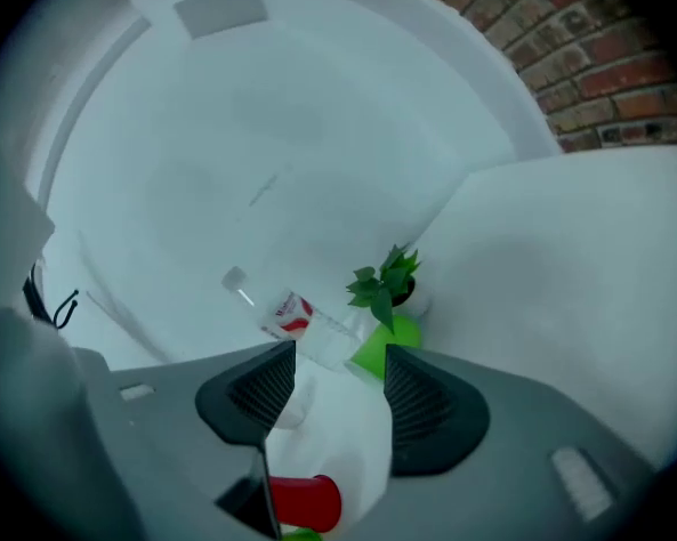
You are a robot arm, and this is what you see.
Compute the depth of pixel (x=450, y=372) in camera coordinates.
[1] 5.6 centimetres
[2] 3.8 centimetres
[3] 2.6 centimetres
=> 1
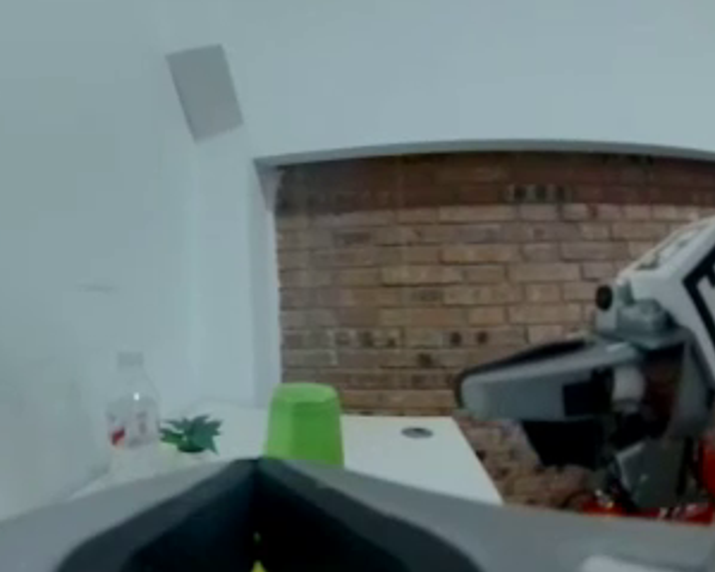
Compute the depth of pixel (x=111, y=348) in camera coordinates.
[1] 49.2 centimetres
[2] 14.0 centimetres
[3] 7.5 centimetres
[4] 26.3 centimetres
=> 1
